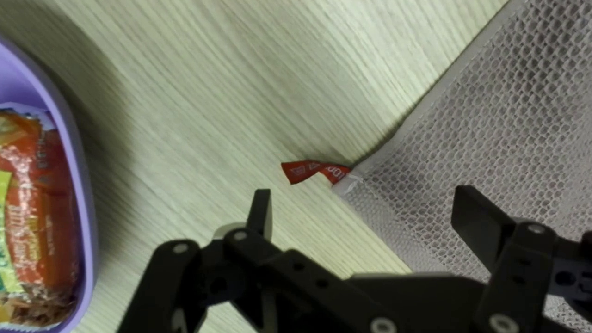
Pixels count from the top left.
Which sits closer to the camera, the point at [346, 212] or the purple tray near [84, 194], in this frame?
Closer: the purple tray near [84, 194]
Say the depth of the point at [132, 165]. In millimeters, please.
Its depth is about 184 mm.
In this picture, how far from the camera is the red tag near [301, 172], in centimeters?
The red tag near [301, 172] sits about 18.3 cm away.
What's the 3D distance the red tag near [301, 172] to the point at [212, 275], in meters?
Somewhere around 0.087 m.
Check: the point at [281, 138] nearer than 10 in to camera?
Yes
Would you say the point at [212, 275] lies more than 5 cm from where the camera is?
Yes
